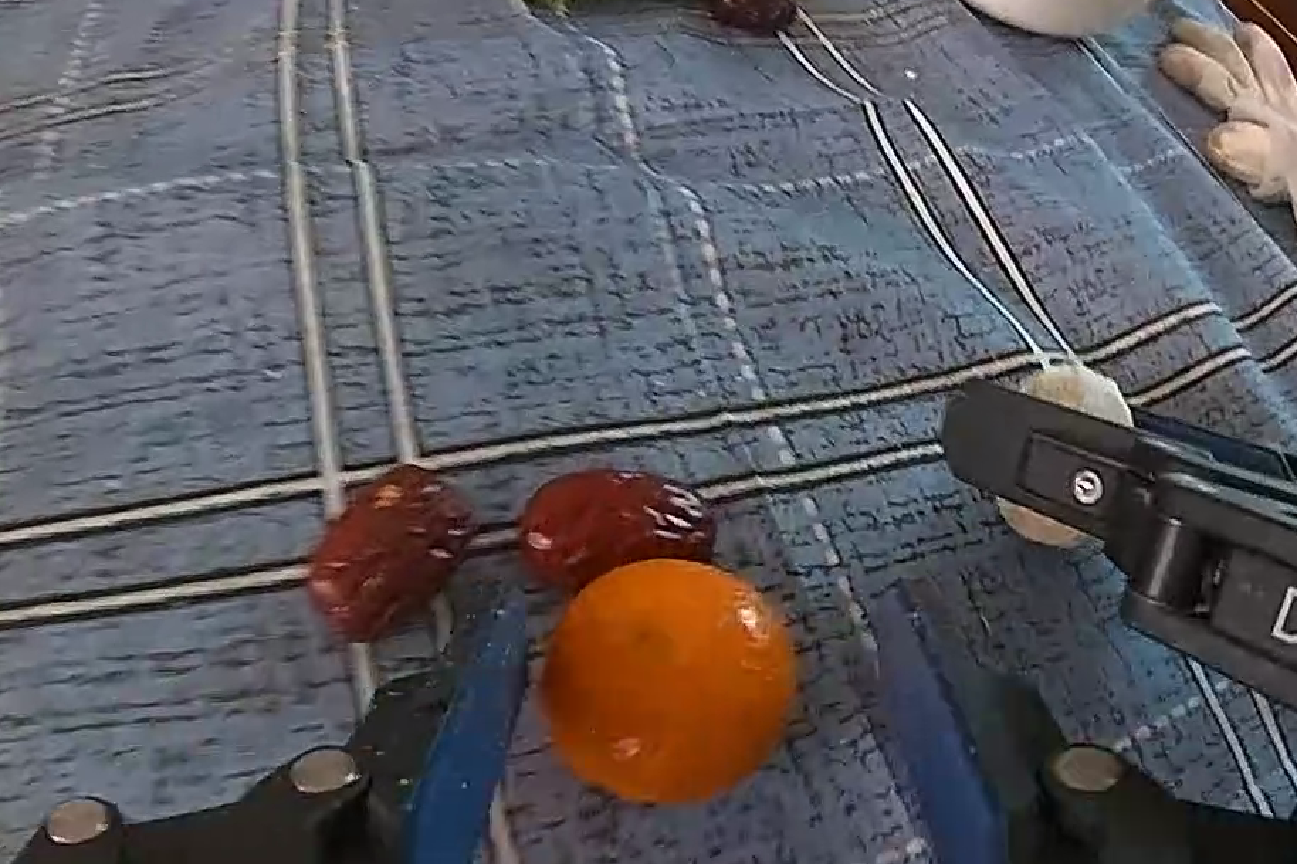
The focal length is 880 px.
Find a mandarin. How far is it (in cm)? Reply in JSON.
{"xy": [666, 668], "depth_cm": 11.0}
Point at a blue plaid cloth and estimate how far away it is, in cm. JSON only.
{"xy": [36, 227], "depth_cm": 13.9}
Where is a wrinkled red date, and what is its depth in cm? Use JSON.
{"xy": [382, 559], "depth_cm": 12.3}
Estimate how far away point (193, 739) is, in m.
0.110
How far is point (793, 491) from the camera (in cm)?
16.5
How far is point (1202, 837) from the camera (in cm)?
6.5
